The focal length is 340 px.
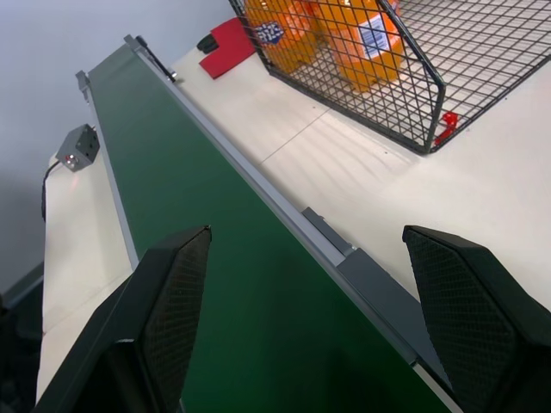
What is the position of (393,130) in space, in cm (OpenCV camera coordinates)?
(9.6, -6.3, 27.7)

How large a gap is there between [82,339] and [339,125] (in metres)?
0.291

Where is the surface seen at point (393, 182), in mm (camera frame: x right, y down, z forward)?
(87, -18, 252)

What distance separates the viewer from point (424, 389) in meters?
0.105

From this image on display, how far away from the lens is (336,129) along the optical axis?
1.033 feet

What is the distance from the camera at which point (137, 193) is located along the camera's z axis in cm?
25.7

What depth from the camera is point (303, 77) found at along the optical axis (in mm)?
383

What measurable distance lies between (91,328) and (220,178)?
0.533 feet

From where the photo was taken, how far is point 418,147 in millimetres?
253

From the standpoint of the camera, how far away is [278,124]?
35.7 centimetres

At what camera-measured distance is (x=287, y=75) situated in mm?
391

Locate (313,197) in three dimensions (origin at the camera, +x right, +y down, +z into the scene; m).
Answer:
(0.031, -0.008, 0.278)

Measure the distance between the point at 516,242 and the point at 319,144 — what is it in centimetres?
17.5

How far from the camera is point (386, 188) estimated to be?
250 mm

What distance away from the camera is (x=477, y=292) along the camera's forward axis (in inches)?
2.68

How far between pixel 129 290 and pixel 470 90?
29.7cm

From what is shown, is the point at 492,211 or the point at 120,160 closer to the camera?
the point at 492,211

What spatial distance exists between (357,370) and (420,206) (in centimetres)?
14.3

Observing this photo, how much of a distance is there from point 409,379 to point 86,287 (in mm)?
343

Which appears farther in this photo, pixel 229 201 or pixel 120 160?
pixel 120 160

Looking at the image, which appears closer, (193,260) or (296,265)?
(193,260)

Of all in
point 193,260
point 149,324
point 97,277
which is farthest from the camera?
point 97,277

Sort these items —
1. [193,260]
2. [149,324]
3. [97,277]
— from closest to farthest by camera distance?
[149,324]
[193,260]
[97,277]
